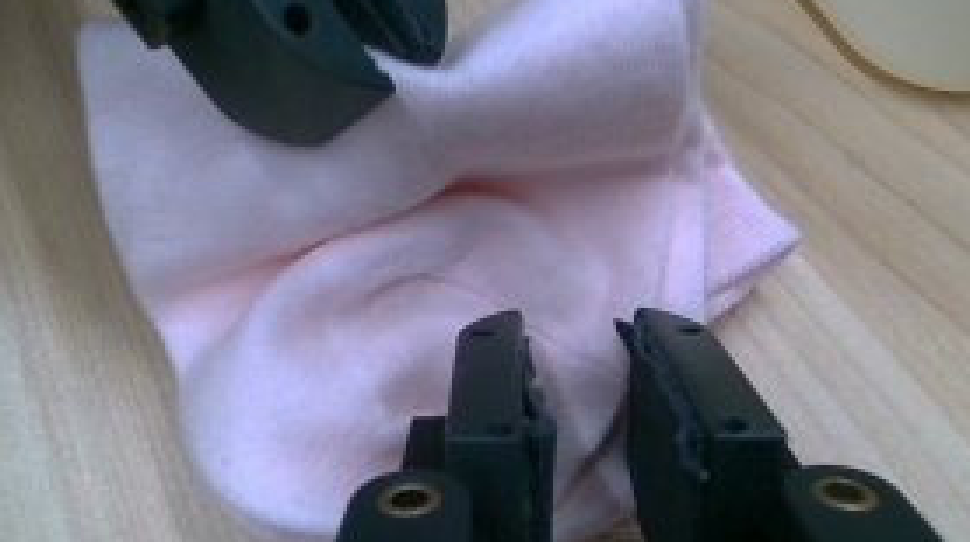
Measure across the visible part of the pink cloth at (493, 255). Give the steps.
True size ≈ 8.9 cm
Opposite edges: (148, 314), (766, 209)
Size in the image = √((766 - 148)² + (314 - 209)²) = 627 px
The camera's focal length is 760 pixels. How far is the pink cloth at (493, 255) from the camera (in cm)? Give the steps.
Depth = focal length · true size / size in the image = 760 · 8.9 / 627 = 10.8 cm
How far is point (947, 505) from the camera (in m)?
0.120
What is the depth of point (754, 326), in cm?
13.2
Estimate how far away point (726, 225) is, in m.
0.106
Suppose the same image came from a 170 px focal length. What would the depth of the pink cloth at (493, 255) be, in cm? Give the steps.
Depth = focal length · true size / size in the image = 170 · 8.9 / 627 = 2.4 cm
